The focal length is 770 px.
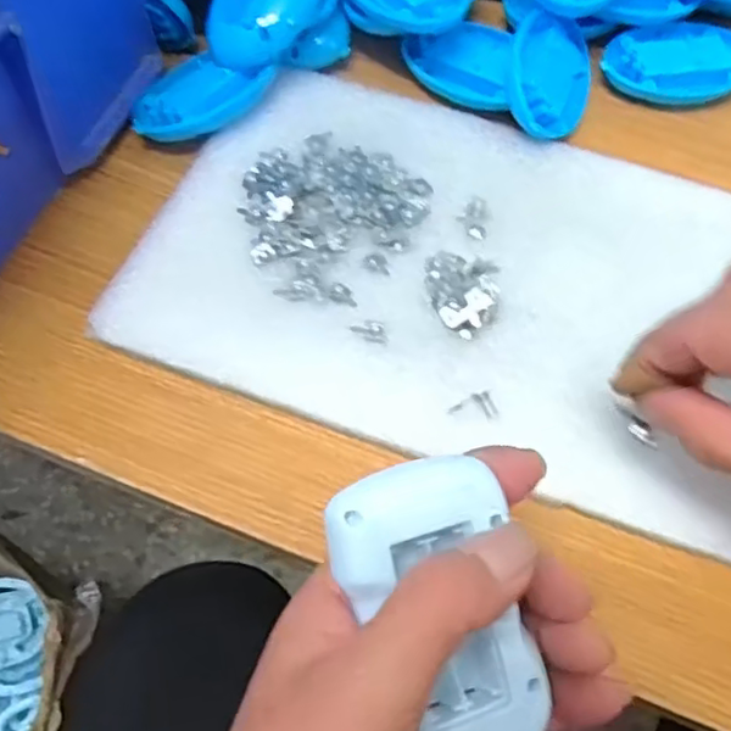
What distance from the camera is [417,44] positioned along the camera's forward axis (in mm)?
419

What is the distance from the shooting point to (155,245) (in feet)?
1.165

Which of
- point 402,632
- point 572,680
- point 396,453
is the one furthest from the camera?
point 396,453

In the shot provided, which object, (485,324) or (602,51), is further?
(602,51)

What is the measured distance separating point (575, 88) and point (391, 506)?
0.290 meters

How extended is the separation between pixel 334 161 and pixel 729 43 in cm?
23.8

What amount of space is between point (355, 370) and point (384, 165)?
0.116m

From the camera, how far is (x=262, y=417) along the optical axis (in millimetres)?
323

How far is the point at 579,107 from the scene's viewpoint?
1.349ft

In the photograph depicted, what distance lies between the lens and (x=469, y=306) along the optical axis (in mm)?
336

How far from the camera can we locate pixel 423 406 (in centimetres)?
31.9

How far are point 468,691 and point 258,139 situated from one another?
0.906 ft

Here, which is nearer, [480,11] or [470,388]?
[470,388]

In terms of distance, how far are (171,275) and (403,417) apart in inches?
4.85

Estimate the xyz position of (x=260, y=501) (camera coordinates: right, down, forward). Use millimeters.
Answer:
(-42, 54, 305)

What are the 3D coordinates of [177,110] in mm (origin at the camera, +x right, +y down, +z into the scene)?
(-93, -127, 382)

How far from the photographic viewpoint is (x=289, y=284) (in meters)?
0.346

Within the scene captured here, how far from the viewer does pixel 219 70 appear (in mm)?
393

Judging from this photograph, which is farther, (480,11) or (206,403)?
(480,11)

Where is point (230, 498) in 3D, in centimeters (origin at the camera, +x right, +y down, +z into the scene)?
(-5.3, 5.3, 30.5)

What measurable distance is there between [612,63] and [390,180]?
151 mm

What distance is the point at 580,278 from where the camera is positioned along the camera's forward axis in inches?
14.14

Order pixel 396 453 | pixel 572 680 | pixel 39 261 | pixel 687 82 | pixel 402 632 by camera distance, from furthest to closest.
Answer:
pixel 687 82 > pixel 39 261 > pixel 396 453 > pixel 572 680 > pixel 402 632
